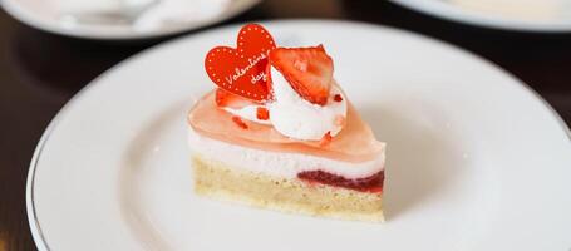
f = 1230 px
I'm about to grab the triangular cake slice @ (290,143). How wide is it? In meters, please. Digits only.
0.077

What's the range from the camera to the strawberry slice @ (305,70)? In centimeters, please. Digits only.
53.6

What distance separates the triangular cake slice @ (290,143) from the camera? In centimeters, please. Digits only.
54.9

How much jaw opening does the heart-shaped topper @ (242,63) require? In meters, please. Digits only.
0.033

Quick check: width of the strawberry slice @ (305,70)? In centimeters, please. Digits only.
2.2

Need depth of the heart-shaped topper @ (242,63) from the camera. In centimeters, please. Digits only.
55.7

